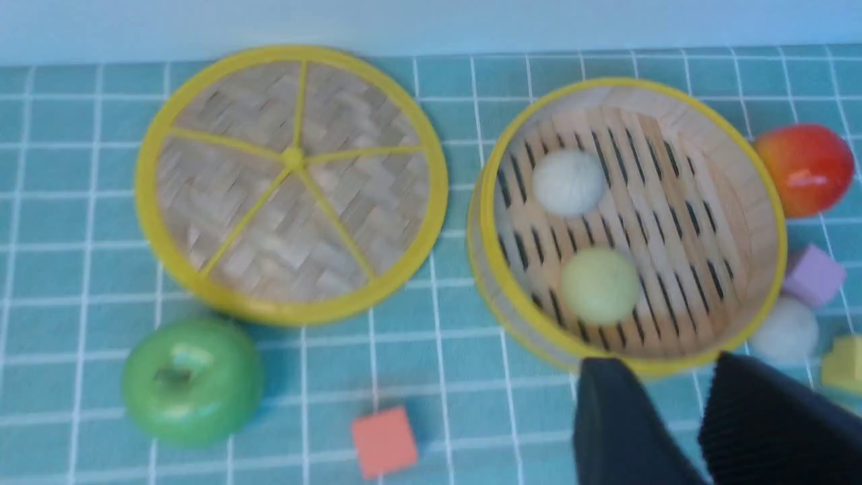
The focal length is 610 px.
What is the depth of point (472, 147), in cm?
49.5
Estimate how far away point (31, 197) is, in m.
0.435
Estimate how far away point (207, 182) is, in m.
0.427
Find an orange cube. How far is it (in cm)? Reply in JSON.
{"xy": [384, 442], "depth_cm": 38.7}
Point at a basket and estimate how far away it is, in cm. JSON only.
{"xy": [687, 214], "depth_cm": 47.0}
